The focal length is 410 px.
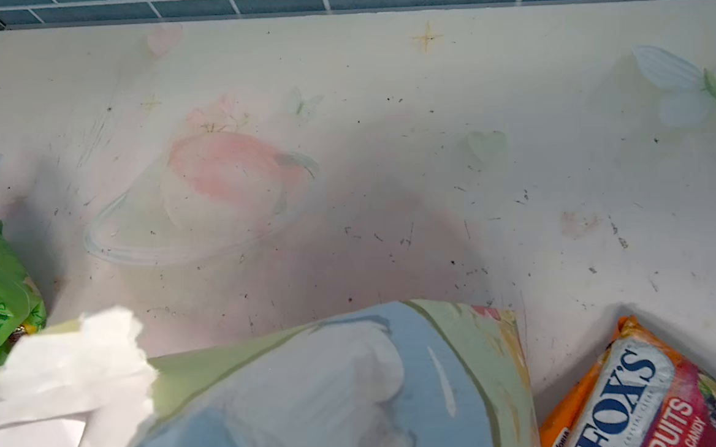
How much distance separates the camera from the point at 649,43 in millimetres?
407

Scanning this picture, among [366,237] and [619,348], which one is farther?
[366,237]

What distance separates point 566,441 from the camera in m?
0.280

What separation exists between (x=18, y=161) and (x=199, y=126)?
0.260m

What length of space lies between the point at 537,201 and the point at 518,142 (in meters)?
0.056

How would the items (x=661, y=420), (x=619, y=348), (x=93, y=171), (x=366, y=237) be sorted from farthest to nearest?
(x=93, y=171), (x=366, y=237), (x=619, y=348), (x=661, y=420)

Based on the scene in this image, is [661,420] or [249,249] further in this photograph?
[249,249]

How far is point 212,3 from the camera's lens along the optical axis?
1.765ft

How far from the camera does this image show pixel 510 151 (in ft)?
1.293

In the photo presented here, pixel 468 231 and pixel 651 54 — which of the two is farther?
pixel 651 54

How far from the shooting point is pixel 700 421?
26.0cm

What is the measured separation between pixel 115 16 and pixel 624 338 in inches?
27.74

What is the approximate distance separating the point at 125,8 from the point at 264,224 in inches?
15.63

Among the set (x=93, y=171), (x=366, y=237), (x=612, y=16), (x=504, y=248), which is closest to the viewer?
(x=504, y=248)

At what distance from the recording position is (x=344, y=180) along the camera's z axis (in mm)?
415

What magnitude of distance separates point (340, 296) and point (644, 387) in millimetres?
227

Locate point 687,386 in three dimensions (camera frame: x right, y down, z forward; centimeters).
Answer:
(20.9, 9.8, 27.4)

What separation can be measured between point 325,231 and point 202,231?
0.134m

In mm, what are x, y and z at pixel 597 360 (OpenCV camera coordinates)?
(172, 93, 308)

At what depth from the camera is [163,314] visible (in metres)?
0.400

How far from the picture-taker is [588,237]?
35.7 centimetres

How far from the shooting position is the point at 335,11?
51.7cm

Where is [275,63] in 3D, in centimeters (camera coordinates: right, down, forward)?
(-9.7, -17.2, 48.2)
